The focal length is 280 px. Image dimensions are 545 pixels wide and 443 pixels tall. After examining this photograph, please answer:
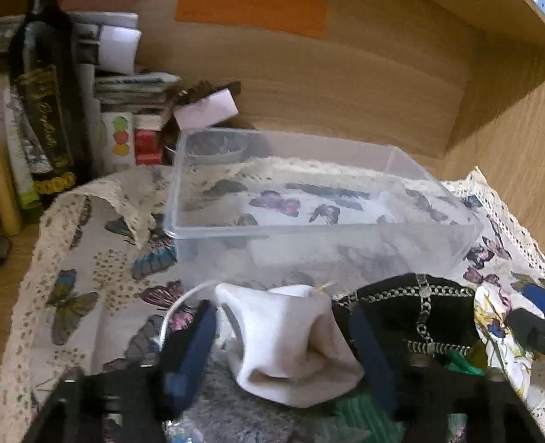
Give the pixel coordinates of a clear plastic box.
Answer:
[307,205]

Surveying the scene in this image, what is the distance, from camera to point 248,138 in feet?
0.921

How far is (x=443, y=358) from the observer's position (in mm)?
134

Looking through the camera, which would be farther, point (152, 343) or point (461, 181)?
point (461, 181)

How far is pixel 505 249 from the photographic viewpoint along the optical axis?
1.046 feet

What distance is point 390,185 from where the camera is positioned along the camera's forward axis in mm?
338

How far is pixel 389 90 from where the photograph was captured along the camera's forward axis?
40.1cm

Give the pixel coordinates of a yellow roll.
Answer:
(4, 190)

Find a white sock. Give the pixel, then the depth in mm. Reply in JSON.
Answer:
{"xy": [289, 350], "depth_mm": 96}

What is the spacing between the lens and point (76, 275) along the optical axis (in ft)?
0.581

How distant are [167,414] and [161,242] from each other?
0.590ft

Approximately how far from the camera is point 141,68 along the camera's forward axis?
0.284 m

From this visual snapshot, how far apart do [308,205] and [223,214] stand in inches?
3.88

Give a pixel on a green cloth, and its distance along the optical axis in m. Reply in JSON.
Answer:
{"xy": [374, 429], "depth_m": 0.103}

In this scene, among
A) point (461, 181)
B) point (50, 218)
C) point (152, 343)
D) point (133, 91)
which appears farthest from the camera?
point (461, 181)

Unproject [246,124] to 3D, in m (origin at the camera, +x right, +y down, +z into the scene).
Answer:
(-0.040, -0.145, 0.398)

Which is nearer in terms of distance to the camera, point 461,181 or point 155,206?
point 155,206

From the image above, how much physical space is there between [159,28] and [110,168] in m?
0.202

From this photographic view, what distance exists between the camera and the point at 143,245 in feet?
0.714

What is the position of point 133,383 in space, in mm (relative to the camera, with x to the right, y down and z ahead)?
(-41, 46, 63)

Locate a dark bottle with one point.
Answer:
(44,92)

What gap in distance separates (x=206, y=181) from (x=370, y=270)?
200 millimetres
